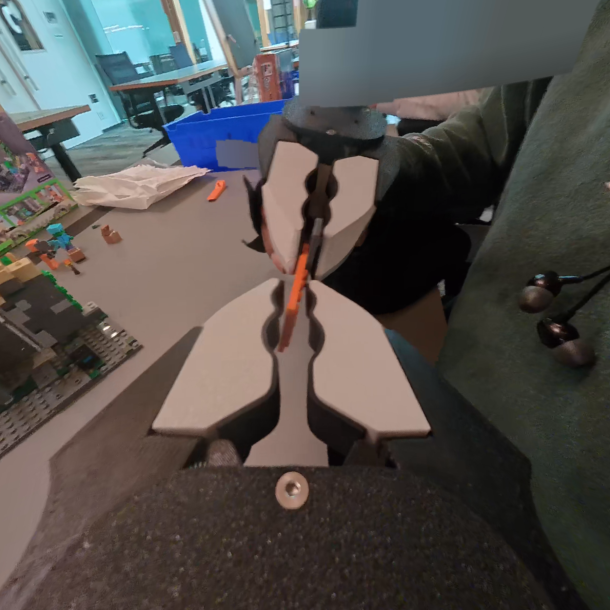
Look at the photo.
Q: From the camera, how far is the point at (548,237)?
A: It's roughly 13.6 cm from the lens.
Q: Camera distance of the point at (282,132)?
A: Roughly 17.8 cm.
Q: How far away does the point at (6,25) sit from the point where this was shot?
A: 348.5 cm, roughly.
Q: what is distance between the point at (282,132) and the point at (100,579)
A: Approximately 20.8 cm.
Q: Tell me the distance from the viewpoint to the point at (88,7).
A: Roughly 417.1 cm from the viewpoint.
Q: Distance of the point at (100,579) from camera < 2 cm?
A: Nope.
